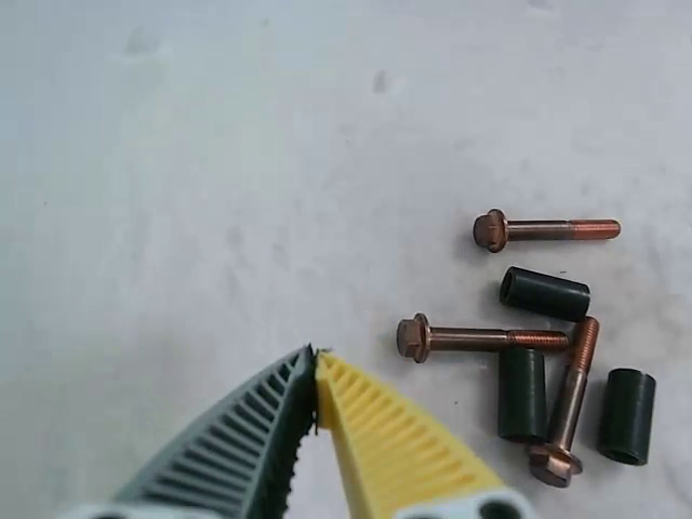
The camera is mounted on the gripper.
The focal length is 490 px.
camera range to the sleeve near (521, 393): 203 millimetres.
